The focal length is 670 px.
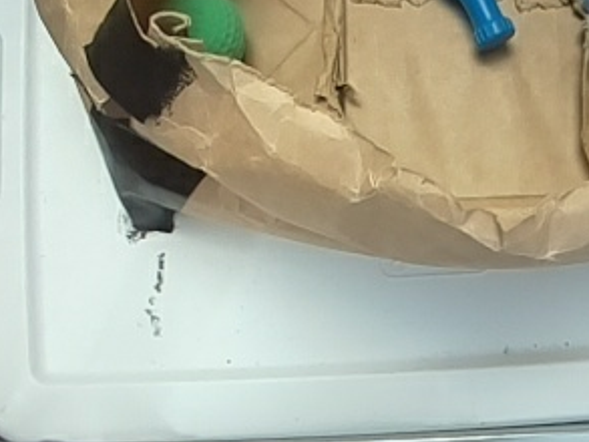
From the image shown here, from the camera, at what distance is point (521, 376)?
0.883 feet

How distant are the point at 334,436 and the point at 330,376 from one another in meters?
0.03

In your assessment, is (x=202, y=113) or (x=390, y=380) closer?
(x=202, y=113)

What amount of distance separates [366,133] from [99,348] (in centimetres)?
15.0

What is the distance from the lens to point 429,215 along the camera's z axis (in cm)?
16.0

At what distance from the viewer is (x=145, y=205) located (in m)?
0.28

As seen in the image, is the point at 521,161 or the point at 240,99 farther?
the point at 521,161

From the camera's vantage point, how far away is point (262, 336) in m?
0.29

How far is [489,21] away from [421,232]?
141 millimetres

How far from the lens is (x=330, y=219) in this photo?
0.598 ft

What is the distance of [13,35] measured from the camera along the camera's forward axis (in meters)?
0.32

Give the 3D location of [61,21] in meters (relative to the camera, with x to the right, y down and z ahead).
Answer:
(-0.069, -0.059, 0.200)

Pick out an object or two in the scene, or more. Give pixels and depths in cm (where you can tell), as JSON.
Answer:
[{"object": "green ball", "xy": [206, 23]}, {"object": "paper bag", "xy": [336, 173], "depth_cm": 16.7}]

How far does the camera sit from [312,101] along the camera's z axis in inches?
11.32

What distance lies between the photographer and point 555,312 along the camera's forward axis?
27.1cm

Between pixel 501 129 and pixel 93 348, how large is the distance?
0.20 m

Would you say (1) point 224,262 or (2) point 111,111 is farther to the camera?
(1) point 224,262

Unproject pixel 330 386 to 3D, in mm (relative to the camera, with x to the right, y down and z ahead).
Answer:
(15, 70, 278)
